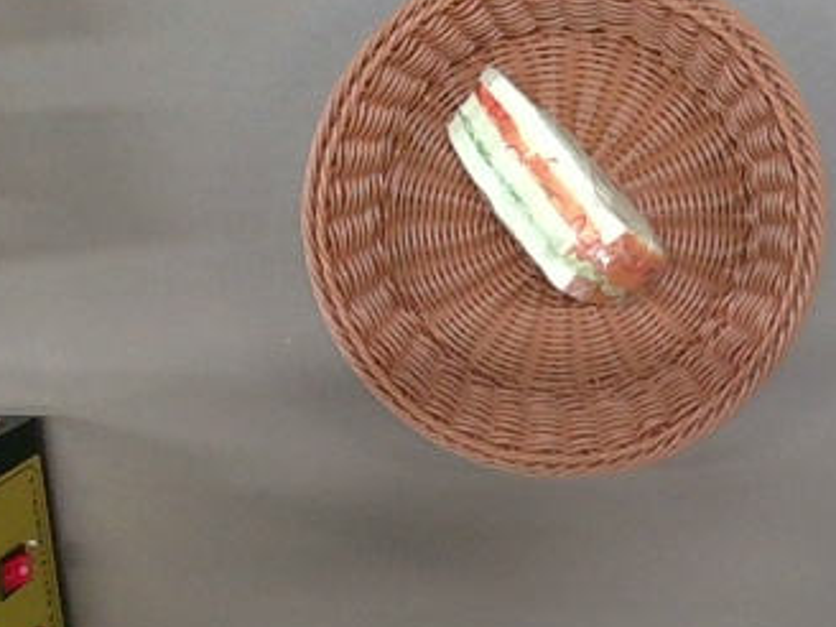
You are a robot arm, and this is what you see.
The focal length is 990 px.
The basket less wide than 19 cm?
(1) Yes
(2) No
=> 2
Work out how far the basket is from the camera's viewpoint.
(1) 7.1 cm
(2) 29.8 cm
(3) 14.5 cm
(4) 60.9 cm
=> 4
